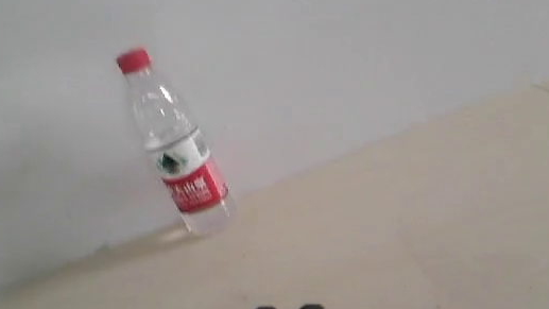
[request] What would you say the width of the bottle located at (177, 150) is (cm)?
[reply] 6.1 centimeters.
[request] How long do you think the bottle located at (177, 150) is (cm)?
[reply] 22.1 centimeters.
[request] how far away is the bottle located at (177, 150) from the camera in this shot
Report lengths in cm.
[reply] 56.7 centimeters.
